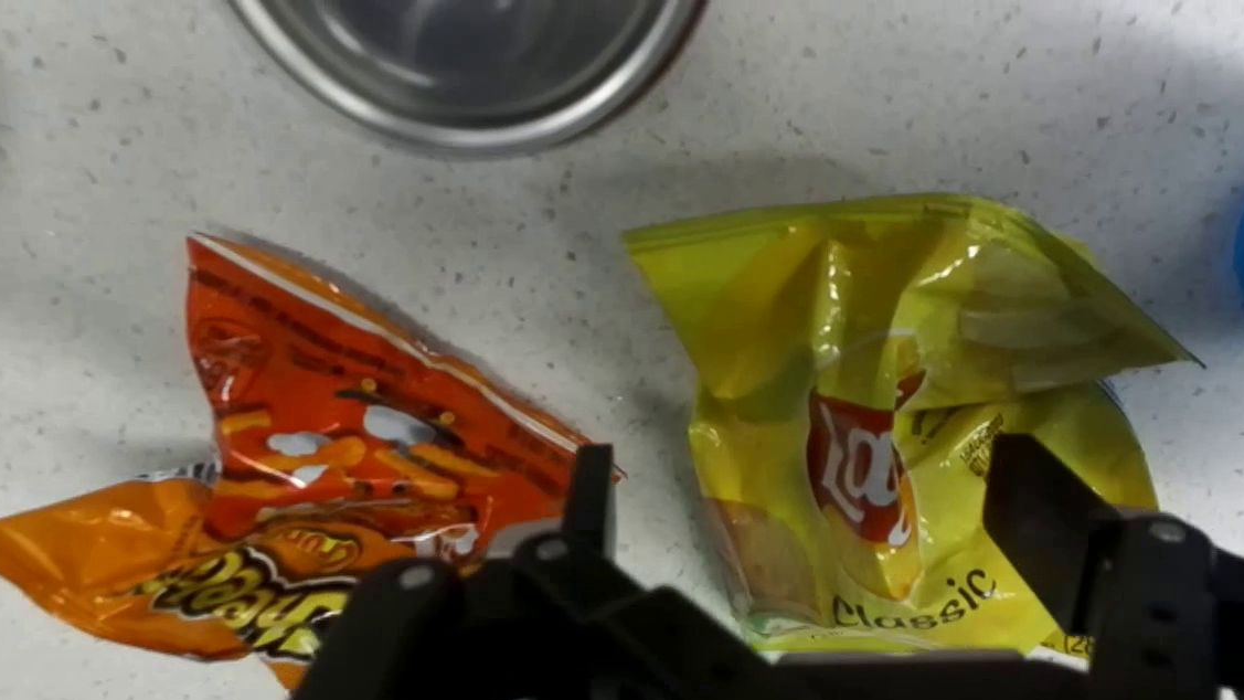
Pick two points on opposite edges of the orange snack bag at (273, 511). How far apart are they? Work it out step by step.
Physical span ≈ 9.7 cm
Opposite edges: (181, 656), (395, 321)
Apparent span = √((395 - 181)² + (656 - 321)²) = 398 px
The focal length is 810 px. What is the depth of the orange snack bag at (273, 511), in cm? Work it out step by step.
Depth = focal length · physical span / apparent span = 810 · 9.7 / 398 = 19.7 cm
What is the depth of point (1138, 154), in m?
0.187
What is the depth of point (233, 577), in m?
0.195
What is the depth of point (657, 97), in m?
0.185
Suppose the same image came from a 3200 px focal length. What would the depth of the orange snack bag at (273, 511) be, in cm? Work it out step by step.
Depth = focal length · physical span / apparent span = 3200 · 9.7 / 398 = 78.0 cm
